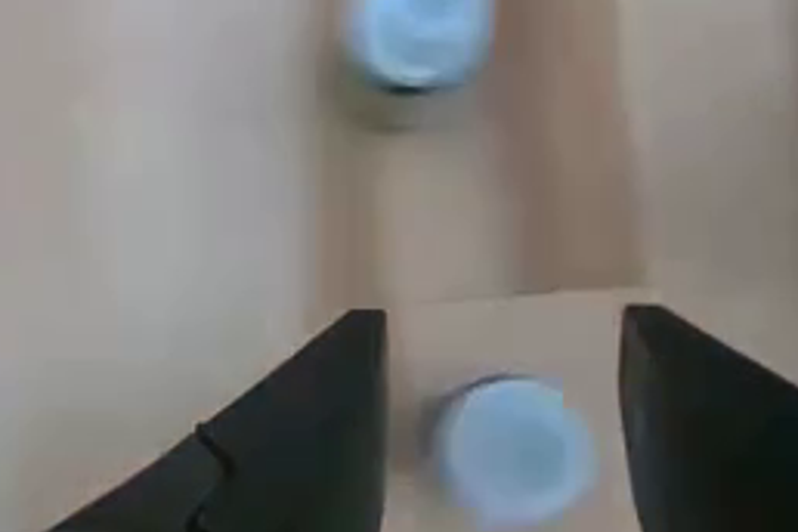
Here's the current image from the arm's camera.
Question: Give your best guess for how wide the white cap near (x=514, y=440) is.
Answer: 0.8 inches

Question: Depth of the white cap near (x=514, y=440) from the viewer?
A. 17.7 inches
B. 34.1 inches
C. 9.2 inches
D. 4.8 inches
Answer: D. 4.8 inches

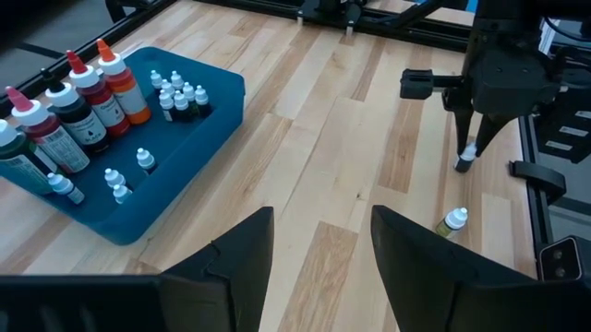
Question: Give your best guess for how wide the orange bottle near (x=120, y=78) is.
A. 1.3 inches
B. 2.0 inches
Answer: A. 1.3 inches

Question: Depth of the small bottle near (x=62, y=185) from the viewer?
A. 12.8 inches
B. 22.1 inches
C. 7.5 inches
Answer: A. 12.8 inches

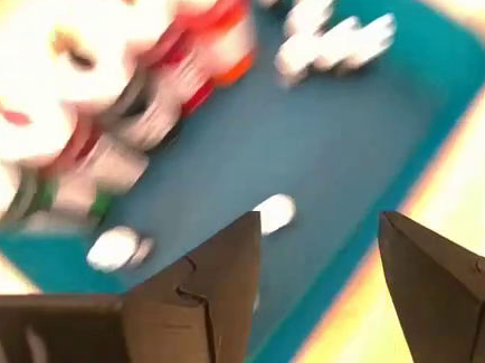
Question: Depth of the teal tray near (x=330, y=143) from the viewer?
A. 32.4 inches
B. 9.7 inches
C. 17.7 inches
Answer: B. 9.7 inches

